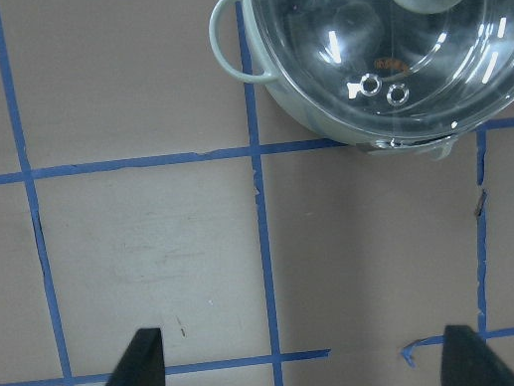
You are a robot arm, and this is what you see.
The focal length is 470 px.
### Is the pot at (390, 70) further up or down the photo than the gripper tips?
up

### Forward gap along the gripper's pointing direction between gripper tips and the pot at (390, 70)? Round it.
around 0.31 meters

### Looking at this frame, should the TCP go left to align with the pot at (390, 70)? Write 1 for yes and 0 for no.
0

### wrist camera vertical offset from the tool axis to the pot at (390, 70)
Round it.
0.12 meters up

